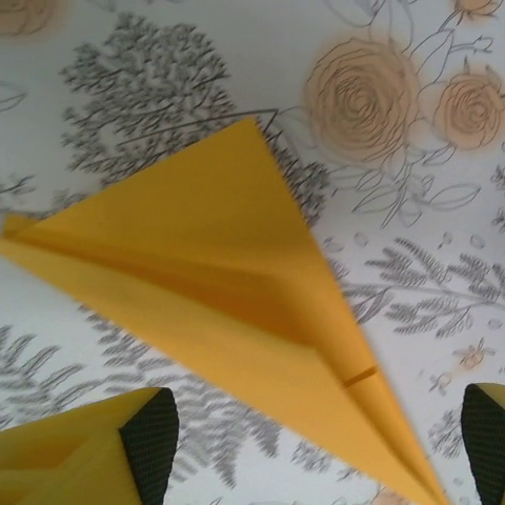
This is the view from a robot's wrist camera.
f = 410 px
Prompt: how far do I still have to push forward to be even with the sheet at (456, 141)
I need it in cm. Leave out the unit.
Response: 8.1

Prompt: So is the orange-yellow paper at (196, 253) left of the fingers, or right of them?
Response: left

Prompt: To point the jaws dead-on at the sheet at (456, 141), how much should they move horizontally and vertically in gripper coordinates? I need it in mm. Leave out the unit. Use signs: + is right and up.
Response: [50, 44]

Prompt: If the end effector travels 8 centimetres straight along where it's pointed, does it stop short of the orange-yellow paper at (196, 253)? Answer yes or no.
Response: no

